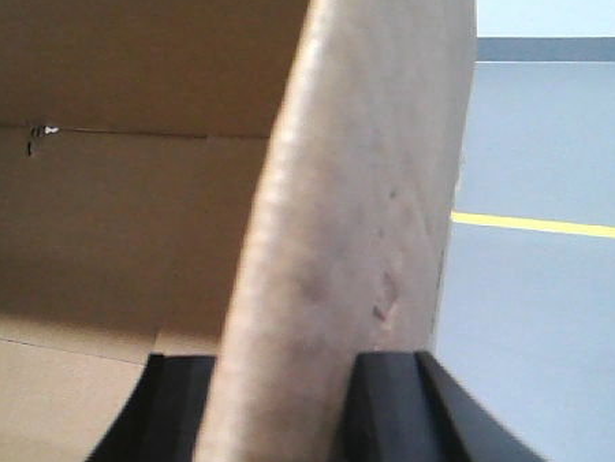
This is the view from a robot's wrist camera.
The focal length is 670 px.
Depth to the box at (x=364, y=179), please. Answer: The depth is 10.6 cm.
